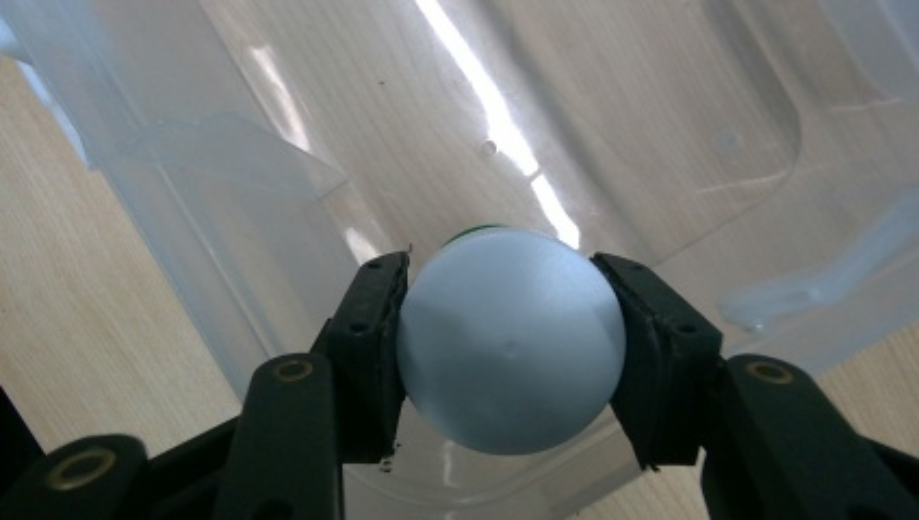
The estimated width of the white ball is 1.6 inches.
